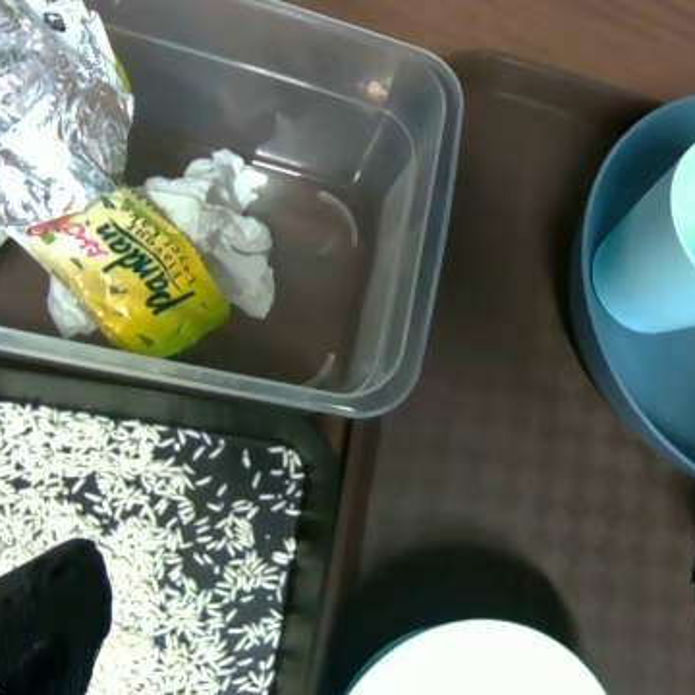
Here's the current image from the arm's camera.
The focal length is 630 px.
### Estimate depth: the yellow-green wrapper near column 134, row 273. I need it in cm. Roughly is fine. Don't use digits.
Twenty-four centimetres

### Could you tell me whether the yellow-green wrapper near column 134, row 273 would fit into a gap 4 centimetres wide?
No

